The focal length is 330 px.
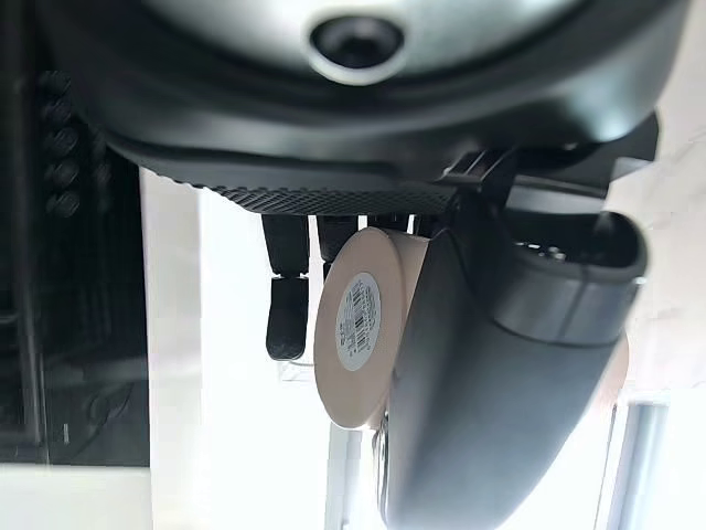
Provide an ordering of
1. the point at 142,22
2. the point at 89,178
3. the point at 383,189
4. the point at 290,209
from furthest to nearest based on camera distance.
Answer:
1. the point at 89,178
2. the point at 290,209
3. the point at 383,189
4. the point at 142,22

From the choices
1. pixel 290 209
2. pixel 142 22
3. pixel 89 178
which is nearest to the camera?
pixel 142 22

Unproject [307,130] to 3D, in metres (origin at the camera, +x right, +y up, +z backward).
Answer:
(-0.009, 0.020, -0.046)

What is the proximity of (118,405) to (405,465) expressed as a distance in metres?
0.302

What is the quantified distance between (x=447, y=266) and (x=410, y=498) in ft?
0.176

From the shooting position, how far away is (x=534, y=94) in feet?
0.141

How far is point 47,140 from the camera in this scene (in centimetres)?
25.0

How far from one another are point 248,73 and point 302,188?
21 millimetres

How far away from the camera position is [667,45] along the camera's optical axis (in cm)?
4.1

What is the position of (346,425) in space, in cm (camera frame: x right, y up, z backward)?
(-0.7, -4.5, -10.3)

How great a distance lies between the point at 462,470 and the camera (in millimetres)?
68

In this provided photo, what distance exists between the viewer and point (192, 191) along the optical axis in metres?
0.231

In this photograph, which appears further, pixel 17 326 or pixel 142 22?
pixel 17 326

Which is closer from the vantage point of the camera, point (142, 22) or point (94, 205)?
point (142, 22)

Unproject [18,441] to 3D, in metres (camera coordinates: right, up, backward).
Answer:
(-0.288, -0.134, -0.268)

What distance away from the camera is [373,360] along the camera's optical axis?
0.097m

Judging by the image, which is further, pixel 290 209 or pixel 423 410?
pixel 290 209

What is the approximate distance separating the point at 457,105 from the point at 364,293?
7.0 cm

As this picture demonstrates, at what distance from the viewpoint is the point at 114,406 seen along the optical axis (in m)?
0.276

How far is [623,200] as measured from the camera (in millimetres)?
735

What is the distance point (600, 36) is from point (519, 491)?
0.079 m

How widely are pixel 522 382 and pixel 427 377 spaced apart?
0.056 ft

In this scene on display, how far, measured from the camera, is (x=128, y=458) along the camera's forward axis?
11.00 inches
